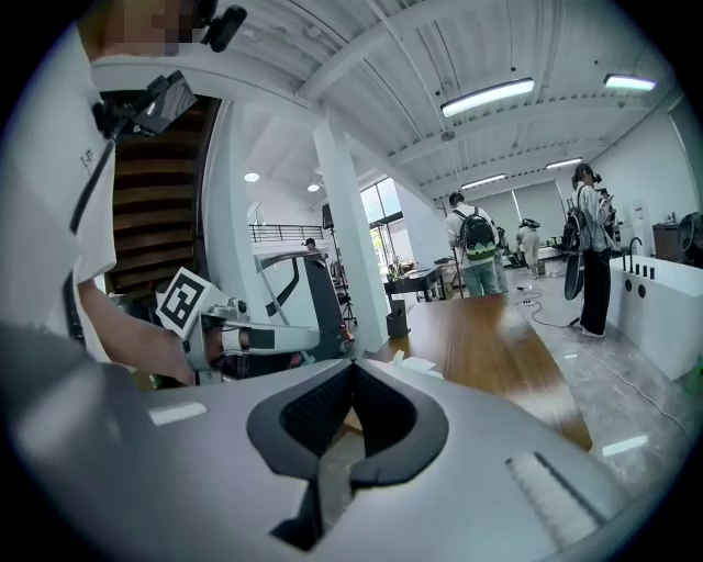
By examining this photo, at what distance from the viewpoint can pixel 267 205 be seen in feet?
19.82

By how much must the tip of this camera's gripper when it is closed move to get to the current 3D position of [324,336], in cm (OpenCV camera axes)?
(-24.9, 46.7, 131.0)

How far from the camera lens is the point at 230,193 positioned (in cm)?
78.6

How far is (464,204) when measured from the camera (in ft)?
5.17

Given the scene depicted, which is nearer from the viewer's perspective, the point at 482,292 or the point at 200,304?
the point at 200,304

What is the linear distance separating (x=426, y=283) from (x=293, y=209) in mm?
7183

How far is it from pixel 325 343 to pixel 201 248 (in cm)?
209.5

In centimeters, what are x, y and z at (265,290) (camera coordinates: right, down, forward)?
(-72.2, 10.1, 126.4)

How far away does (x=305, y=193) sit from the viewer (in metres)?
7.28

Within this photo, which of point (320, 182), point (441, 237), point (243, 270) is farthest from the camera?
point (320, 182)

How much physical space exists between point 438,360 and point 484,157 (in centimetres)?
427.9

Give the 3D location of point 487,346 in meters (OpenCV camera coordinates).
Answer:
(0.449, 0.230, 0.444)

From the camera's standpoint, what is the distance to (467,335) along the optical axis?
1.832ft

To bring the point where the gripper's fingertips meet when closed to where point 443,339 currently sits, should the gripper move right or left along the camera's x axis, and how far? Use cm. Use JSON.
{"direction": "right", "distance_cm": 36.4}

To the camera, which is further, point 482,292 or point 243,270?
point 482,292

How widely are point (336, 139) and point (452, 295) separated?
3714mm

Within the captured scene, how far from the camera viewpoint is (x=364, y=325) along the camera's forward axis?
1460 millimetres

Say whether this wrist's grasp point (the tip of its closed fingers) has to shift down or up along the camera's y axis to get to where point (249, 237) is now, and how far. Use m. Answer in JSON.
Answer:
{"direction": "up", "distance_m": 0.290}

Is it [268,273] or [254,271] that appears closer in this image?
[254,271]

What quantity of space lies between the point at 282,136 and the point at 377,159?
10.553ft

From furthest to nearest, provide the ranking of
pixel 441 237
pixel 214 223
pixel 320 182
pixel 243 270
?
1. pixel 320 182
2. pixel 441 237
3. pixel 214 223
4. pixel 243 270

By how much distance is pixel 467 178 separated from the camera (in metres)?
3.14

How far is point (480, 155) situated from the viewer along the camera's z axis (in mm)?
2413

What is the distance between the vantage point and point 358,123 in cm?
163.6

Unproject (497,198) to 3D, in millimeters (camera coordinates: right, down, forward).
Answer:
(4332, -2415, 3781)

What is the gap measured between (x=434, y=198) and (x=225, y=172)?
5.62 meters

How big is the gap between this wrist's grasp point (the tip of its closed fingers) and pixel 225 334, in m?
0.14
